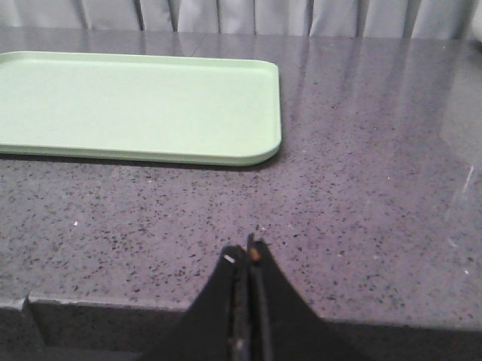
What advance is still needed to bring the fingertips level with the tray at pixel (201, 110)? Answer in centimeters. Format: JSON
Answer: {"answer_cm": 27.2}
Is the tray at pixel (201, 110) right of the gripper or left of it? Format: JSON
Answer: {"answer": "left"}
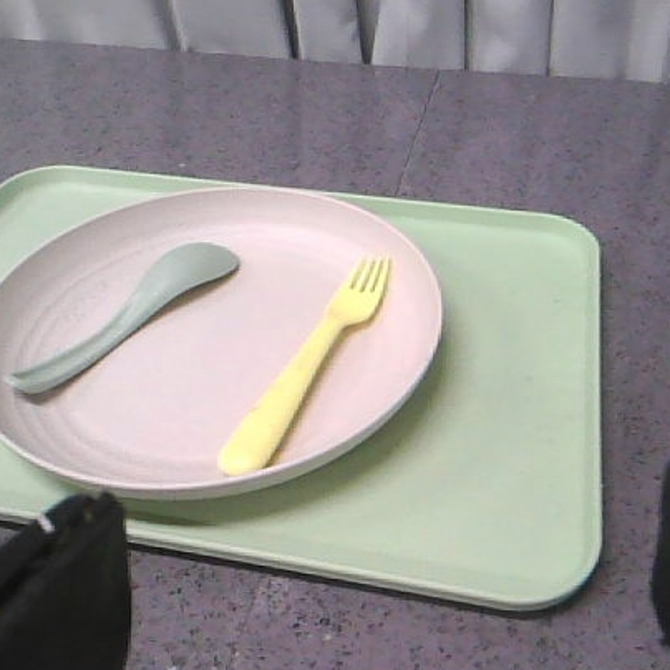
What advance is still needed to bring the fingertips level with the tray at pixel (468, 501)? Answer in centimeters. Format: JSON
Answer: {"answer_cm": 19.4}
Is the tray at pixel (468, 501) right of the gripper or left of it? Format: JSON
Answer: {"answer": "right"}
